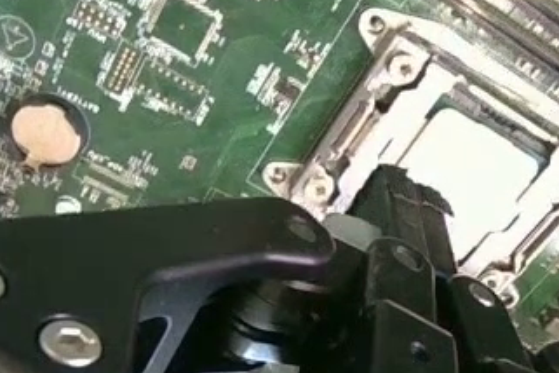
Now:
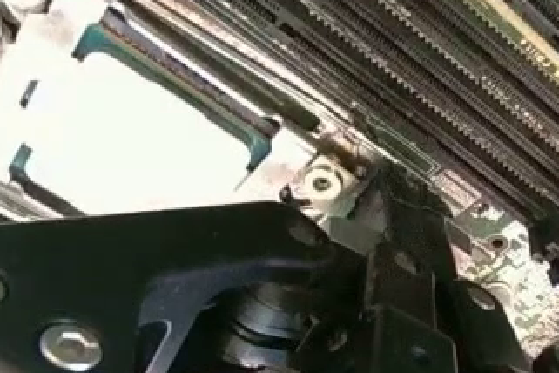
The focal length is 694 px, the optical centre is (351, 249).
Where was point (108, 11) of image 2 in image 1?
[456, 83]
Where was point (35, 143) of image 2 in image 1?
hidden
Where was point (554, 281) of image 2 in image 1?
out of view
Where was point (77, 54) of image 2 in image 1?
[428, 115]
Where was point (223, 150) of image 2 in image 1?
[516, 168]
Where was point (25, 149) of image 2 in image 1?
hidden
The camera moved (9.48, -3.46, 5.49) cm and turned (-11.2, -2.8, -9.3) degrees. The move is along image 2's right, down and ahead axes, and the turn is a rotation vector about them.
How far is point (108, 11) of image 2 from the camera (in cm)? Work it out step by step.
Match in image 1: (456, 83)
Lens distortion: small
With the camera's turn undone = (456, 83) rotated by (11.2, 2.8, 9.3) degrees = (538, -47)
Parallax in x = 538 − 108 = 430 px
Pixels from centre = 538 − 351 = 187 px
Depth = (focal length × move right − pixels from centre × move ahead) / parallax = (694 × 9.48 − 187 × 5.49) / 430 = (6579.12 − 1026.63) / 430 = 5552.49 / 430 = 12.9 cm
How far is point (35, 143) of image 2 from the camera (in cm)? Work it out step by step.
Match in image 1: hidden, so can't triangulate
Depth by eye ≈ 15.0 cm
